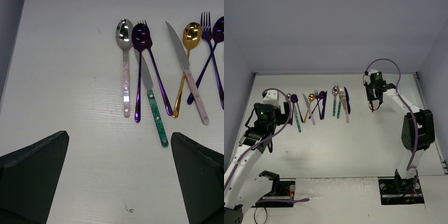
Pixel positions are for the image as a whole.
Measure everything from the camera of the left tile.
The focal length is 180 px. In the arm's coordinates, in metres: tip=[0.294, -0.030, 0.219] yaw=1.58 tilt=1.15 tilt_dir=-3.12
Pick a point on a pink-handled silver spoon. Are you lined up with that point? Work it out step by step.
Pink-handled silver spoon: pixel (125, 65)
Going straight down, the gripper lands at: (126, 152)
Offset right in the image ≈ -0.001 m
Offset up in the image ≈ 0.178 m
Image right, in the arm's axes = (cos(yaw), sin(yaw)) = (cos(1.58), sin(1.58)) = (-0.009, 1.000)
Image up, in the arm's axes = (-sin(yaw), cos(yaw)) = (-1.000, -0.009)
Move = offset right × image right + offset up × image up = -0.001 × (-0.009, 1.000) + 0.178 × (-1.000, -0.009) = (-0.178, -0.003) m
Target = tip + move = (0.294, -0.030) + (-0.178, -0.003) = (0.116, -0.033) m
Distance to move = √((-0.178)² + (-0.003)²) = 0.178 m
Lined up (within 0.02 m)? 0.178 ≥ 0.02, so no
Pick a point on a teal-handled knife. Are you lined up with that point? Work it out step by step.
Teal-handled knife: pixel (155, 109)
Going straight down, the gripper lands at: (126, 152)
Offset right in the image ≈ 0.057 m
Offset up in the image ≈ 0.080 m
Image right, in the arm's axes = (cos(yaw), sin(yaw)) = (cos(1.58), sin(1.58)) = (-0.009, 1.000)
Image up, in the arm's axes = (-sin(yaw), cos(yaw)) = (-1.000, -0.009)
Move = offset right × image right + offset up × image up = 0.057 × (-0.009, 1.000) + 0.080 × (-1.000, -0.009) = (-0.081, 0.056) m
Target = tip + move = (0.294, -0.030) + (-0.081, 0.056) = (0.213, 0.026) m
Distance to move = √((-0.081)² + 0.056²) = 0.098 m
Lined up (within 0.02 m)? 0.098 ≥ 0.02, so no
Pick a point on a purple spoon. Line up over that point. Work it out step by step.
Purple spoon: pixel (140, 70)
Going straight down, the gripper lands at: (126, 152)
Offset right in the image ≈ 0.029 m
Offset up in the image ≈ 0.167 m
Image right, in the arm's axes = (cos(yaw), sin(yaw)) = (cos(1.58), sin(1.58)) = (-0.009, 1.000)
Image up, in the arm's axes = (-sin(yaw), cos(yaw)) = (-1.000, -0.009)
Move = offset right × image right + offset up × image up = 0.029 × (-0.009, 1.000) + 0.167 × (-1.000, -0.009) = (-0.167, 0.027) m
Target = tip + move = (0.294, -0.030) + (-0.167, 0.027) = (0.127, -0.003) m
Distance to move = √((-0.167)² + 0.027²) = 0.169 m
Lined up before moving (within 0.02 m)? 0.169 ≥ 0.02, so no
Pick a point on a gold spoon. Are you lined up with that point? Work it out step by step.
Gold spoon: pixel (192, 36)
Going straight down, the gripper lands at: (126, 152)
Offset right in the image ≈ 0.135 m
Offset up in the image ≈ 0.230 m
Image right, in the arm's axes = (cos(yaw), sin(yaw)) = (cos(1.58), sin(1.58)) = (-0.009, 1.000)
Image up, in the arm's axes = (-sin(yaw), cos(yaw)) = (-1.000, -0.009)
Move = offset right × image right + offset up × image up = 0.135 × (-0.009, 1.000) + 0.230 × (-1.000, -0.009) = (-0.231, 0.133) m
Target = tip + move = (0.294, -0.030) + (-0.231, 0.133) = (0.063, 0.103) m
Distance to move = √((-0.231)² + 0.133²) = 0.267 m
Lined up (within 0.02 m)? 0.267 ≥ 0.02, so no
